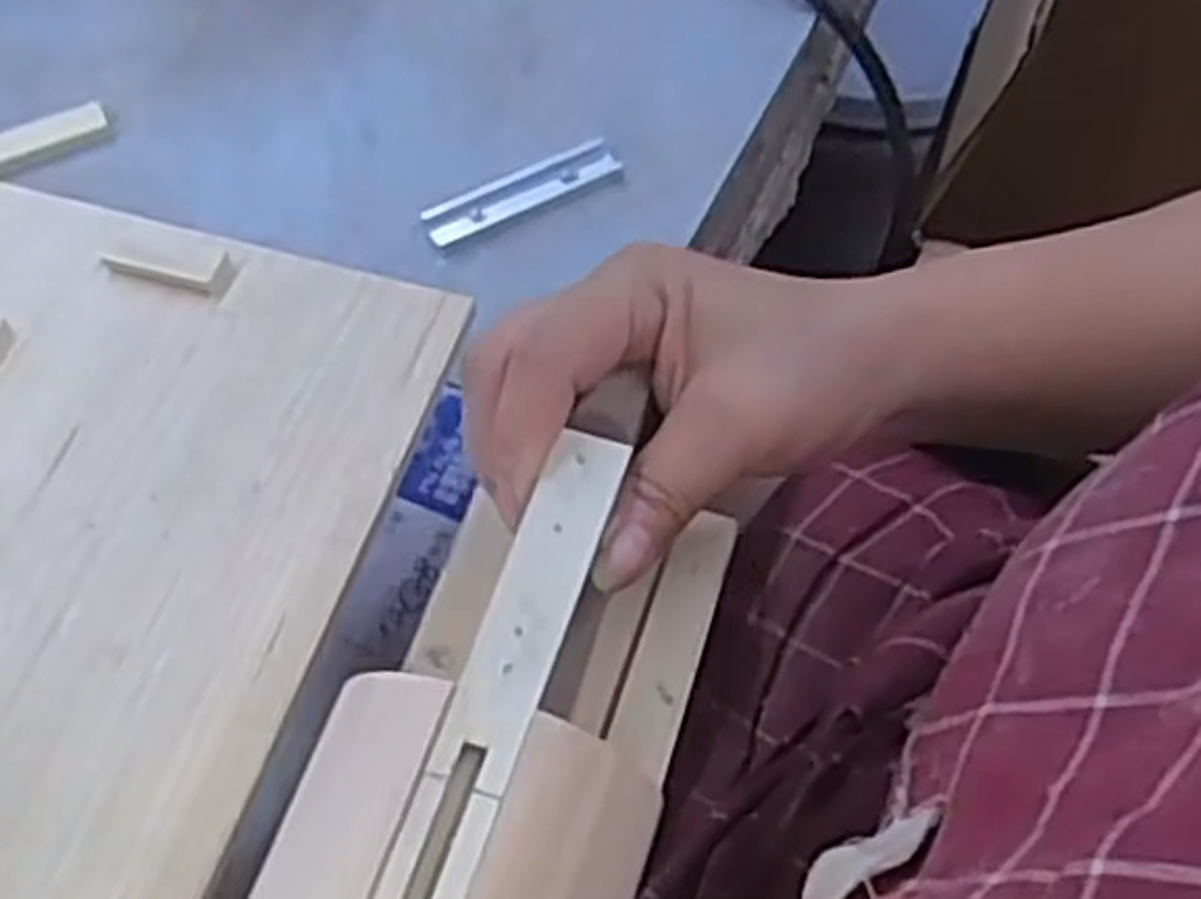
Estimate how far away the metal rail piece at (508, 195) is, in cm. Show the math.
Endpoints: (426, 234), (615, 153)
Physical size ≈ 7.9 cm
Size in pixels = √((615 - 426)² + (234 - 153)²) = 206 px
Focal length ≈ 1310 px
Distance = focal length · physical size / size in pixels = 1310 · 7.9 / 206 = 50.2 cm
